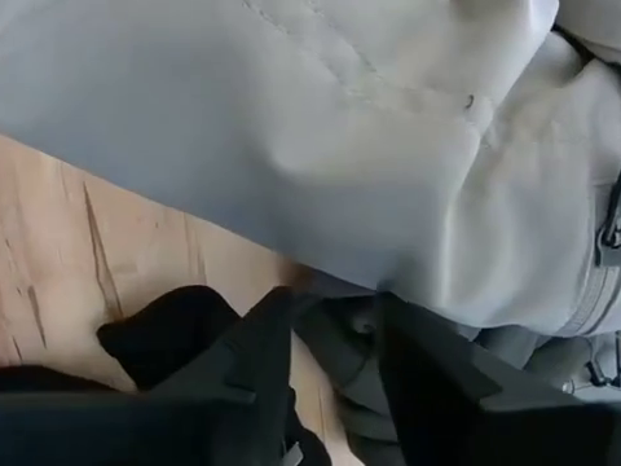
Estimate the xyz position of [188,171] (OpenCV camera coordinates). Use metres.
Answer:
(-0.028, -0.014, 0.094)

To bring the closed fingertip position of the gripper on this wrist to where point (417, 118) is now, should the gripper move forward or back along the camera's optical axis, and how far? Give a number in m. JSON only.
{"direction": "back", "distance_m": 0.025}

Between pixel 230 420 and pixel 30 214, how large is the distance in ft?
0.797

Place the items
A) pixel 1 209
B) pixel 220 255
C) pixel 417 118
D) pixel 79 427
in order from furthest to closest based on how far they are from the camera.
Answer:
pixel 220 255, pixel 1 209, pixel 417 118, pixel 79 427

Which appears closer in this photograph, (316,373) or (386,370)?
(386,370)

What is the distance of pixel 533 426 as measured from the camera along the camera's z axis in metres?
0.048

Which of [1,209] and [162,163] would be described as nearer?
[162,163]

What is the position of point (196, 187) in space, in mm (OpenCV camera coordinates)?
(-27, -11, 96)

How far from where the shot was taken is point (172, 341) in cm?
24.0

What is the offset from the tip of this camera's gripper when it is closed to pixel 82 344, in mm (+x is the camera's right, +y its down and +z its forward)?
(-145, 49, 139)

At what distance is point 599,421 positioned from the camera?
0.039m

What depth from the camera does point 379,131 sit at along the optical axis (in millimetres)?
85

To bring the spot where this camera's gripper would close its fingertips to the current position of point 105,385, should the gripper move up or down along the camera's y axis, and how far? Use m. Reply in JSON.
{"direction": "down", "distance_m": 0.075}

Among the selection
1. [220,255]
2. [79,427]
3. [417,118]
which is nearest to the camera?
[79,427]

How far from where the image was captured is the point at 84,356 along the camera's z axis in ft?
0.817

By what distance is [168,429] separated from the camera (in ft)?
0.114

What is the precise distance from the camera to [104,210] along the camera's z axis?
0.840 ft

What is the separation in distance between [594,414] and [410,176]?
5.4 centimetres

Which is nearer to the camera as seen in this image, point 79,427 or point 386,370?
point 79,427

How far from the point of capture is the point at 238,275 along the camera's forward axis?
0.313m

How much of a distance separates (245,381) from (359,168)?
1.86 inches

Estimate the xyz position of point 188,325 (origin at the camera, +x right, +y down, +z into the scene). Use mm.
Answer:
(-71, 54, 242)

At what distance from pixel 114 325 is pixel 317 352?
0.150m

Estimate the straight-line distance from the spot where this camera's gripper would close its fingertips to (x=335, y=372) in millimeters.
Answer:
234

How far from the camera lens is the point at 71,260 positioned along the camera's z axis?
24.5cm

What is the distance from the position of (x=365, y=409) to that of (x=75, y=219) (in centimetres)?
26.4
